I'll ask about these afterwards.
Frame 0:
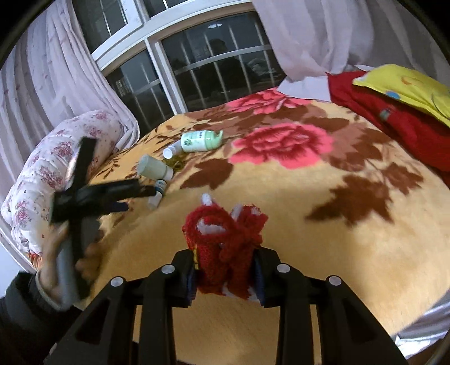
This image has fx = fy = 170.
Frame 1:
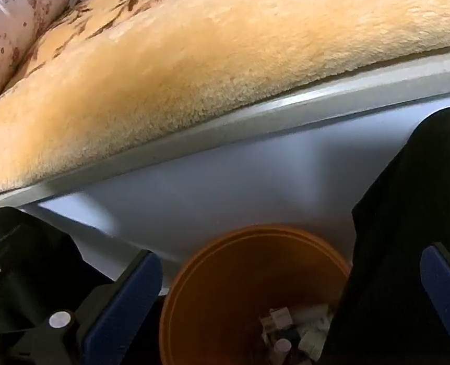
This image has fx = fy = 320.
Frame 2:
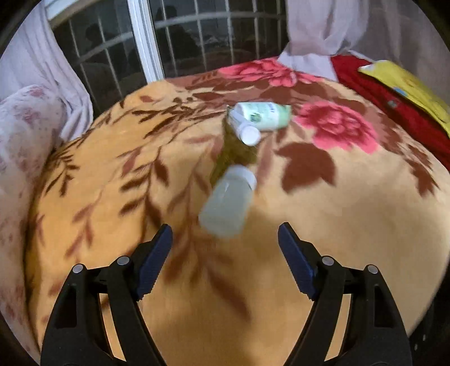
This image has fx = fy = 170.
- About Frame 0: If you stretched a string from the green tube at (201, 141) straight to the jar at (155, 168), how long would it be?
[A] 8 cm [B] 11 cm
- [B]
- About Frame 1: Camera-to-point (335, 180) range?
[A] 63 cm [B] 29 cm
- [B]
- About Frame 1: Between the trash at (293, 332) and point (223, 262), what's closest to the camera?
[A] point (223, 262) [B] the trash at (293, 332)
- [A]
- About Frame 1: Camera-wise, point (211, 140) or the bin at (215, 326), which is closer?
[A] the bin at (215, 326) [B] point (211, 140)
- [B]
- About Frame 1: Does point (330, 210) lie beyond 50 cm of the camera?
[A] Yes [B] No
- [B]
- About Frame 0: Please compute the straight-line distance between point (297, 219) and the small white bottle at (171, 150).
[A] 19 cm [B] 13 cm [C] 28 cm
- [C]
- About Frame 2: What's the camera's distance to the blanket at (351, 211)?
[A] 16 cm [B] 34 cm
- [A]
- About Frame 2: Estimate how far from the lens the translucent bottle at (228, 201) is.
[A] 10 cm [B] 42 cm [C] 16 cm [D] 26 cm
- [C]
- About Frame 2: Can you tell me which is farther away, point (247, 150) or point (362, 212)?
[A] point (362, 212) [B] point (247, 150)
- [B]
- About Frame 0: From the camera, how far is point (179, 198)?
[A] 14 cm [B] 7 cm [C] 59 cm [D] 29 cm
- [D]
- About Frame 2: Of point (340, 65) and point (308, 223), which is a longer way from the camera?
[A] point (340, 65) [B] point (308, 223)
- [A]
